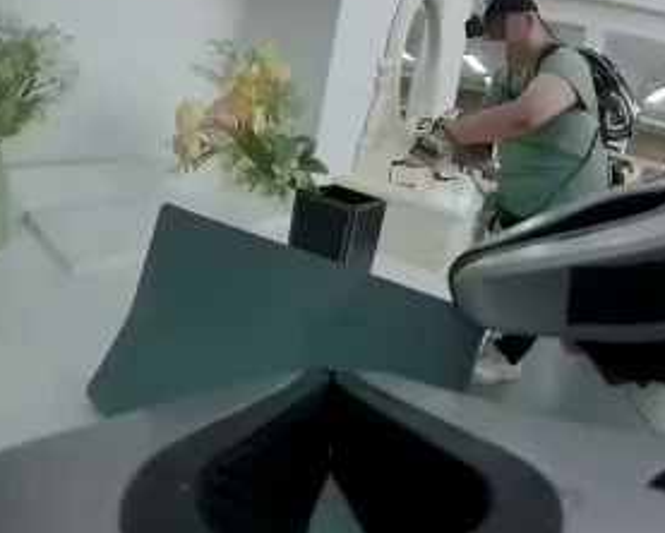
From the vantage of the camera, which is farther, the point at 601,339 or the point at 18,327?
the point at 18,327

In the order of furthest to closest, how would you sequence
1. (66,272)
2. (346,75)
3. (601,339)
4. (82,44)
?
(346,75) → (82,44) → (66,272) → (601,339)

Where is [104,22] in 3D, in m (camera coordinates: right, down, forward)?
(-0.358, -0.362, 0.420)

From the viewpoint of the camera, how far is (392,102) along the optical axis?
126.8cm

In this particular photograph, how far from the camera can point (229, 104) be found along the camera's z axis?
341 millimetres

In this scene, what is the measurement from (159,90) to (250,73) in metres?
0.328

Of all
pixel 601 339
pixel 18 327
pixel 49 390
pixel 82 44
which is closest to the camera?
pixel 601 339

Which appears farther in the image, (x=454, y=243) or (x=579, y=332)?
(x=454, y=243)

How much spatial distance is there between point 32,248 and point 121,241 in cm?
11.7

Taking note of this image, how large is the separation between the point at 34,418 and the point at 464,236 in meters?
1.192

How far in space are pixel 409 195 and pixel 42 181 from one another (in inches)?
38.49

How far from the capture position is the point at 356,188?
3.906ft

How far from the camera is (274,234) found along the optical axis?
59.4 cm

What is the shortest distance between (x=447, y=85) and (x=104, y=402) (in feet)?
6.912

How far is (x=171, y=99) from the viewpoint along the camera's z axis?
585 mm

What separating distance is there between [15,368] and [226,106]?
308 mm

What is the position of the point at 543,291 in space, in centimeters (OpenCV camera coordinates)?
(6.5, 1.0, 10.5)

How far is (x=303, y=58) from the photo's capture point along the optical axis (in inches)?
22.51

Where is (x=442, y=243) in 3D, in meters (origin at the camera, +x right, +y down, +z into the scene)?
(0.336, -0.063, 1.082)

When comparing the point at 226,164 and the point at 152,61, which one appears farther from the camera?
the point at 152,61

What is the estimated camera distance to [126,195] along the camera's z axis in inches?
22.78

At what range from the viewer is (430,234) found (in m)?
1.096

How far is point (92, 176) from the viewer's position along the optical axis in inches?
20.23
